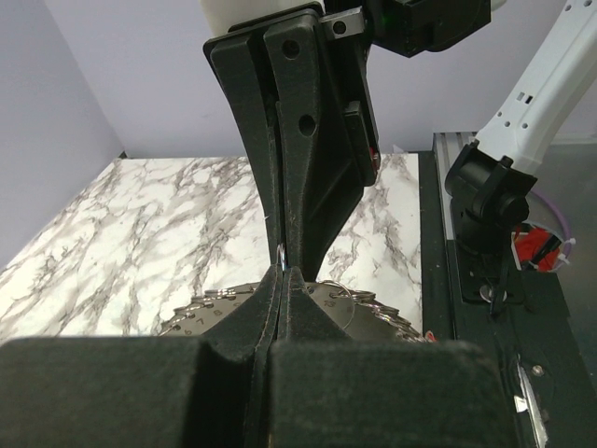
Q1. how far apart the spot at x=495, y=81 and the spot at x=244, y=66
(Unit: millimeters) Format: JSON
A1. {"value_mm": 639}

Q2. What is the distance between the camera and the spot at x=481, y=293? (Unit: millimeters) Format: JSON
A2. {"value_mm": 447}

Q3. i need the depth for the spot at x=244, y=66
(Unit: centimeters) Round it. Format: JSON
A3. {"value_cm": 17}

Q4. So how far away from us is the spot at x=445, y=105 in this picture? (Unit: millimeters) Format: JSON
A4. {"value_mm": 692}

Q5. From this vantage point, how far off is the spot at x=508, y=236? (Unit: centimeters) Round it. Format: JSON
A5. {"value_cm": 47}

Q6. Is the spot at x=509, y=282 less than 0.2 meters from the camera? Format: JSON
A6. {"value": false}

